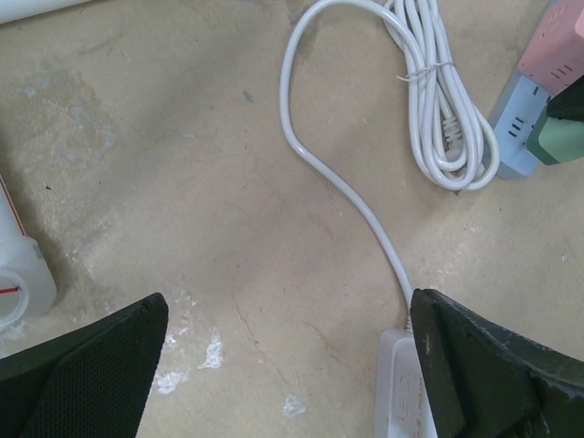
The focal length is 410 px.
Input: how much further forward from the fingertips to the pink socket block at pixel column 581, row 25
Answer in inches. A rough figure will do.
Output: 7 inches
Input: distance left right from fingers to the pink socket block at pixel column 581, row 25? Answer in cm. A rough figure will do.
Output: Right by 18 centimeters
